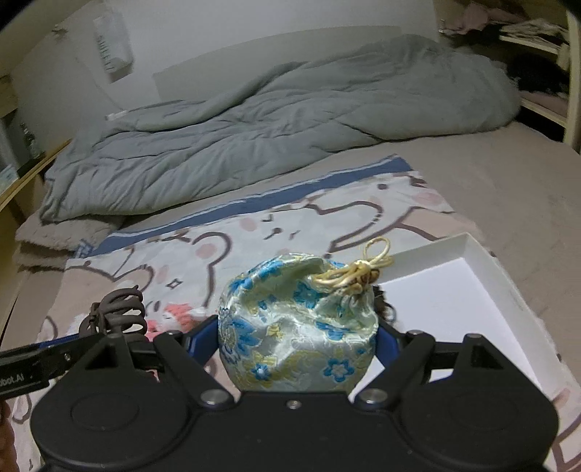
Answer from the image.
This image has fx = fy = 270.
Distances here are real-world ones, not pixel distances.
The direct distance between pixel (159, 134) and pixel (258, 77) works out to 0.43 metres.
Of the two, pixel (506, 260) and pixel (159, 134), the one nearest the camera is pixel (506, 260).
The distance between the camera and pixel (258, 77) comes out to 0.88 metres.
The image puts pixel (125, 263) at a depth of 0.56 metres.
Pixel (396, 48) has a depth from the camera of 0.79 metres.
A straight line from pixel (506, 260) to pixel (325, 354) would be 0.44 metres long.
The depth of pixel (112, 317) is 0.17 metres.
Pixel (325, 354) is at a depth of 0.10 metres.
